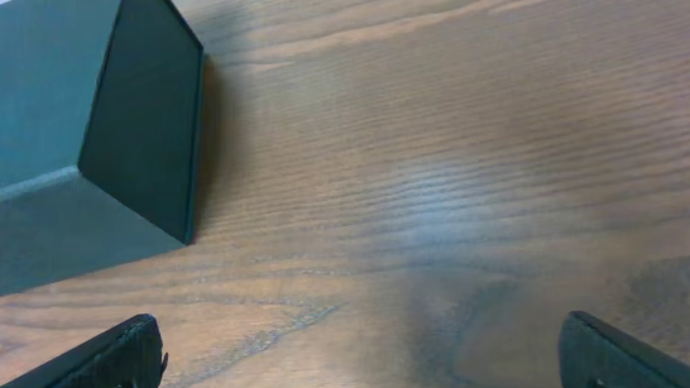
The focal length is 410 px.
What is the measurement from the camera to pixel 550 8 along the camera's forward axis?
25.9 centimetres

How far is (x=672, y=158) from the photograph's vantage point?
0.625 feet

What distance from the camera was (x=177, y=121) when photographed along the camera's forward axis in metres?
0.263

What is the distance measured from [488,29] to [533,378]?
0.209 metres

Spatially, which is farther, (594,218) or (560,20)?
(560,20)

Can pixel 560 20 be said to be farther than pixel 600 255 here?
Yes

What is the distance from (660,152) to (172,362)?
263 millimetres

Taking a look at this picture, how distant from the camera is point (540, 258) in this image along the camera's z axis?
185 mm

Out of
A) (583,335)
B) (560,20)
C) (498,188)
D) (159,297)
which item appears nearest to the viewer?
(583,335)

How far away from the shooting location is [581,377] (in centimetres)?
8.4

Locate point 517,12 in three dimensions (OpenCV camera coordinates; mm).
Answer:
(113, -120, 265)

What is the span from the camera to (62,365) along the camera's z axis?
0.228 ft

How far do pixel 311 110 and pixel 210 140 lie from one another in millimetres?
73

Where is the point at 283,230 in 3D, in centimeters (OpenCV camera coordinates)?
(-3.4, 2.0, 23.0)

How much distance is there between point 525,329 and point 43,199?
21.9cm

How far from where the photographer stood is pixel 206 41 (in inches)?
13.55

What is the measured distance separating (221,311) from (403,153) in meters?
0.131

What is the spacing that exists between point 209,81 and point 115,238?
0.146 meters

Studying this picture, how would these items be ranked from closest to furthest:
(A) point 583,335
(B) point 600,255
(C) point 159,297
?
(A) point 583,335 < (B) point 600,255 < (C) point 159,297

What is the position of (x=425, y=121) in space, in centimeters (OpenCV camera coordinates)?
(4.7, -4.2, 24.1)

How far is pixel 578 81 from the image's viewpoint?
8.90 inches

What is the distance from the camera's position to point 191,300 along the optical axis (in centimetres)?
22.4

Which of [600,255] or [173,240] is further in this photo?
[173,240]
